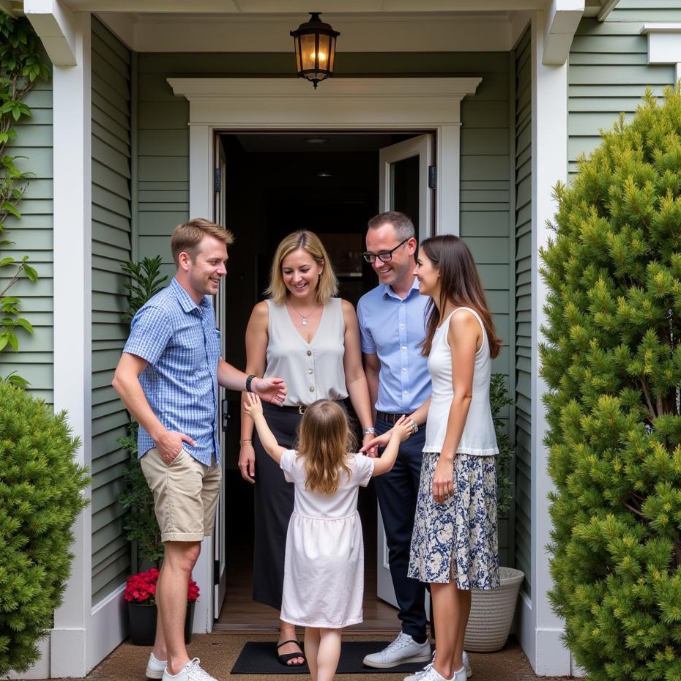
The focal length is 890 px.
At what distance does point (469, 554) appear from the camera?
10.3ft

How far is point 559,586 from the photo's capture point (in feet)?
9.43

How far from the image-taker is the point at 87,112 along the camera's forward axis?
11.8 ft

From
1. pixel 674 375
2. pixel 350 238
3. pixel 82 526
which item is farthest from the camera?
pixel 350 238

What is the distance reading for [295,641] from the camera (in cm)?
371

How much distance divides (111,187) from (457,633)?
2.39m

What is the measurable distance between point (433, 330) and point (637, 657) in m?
1.32

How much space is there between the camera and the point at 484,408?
10.5 ft

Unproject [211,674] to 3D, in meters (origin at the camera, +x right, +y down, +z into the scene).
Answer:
(-0.51, 1.34, 3.56)

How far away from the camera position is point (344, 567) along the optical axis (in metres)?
3.03

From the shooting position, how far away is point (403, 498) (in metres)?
3.66

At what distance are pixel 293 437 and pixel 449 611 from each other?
976 mm

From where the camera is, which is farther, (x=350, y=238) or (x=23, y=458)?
(x=350, y=238)

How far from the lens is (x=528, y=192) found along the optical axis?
3.87 meters

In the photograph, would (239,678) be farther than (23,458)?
Yes

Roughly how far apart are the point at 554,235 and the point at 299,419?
4.22ft

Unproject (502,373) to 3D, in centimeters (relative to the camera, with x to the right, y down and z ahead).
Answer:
(77, 16, 422)

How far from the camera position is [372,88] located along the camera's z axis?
422cm

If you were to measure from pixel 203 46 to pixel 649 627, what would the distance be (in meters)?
3.22

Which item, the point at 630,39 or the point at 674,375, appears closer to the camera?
the point at 674,375

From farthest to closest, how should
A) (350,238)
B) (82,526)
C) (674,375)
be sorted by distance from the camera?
(350,238), (82,526), (674,375)

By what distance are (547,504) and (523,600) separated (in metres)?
0.56

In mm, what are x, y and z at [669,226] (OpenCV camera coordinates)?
(957, -331, 2580)
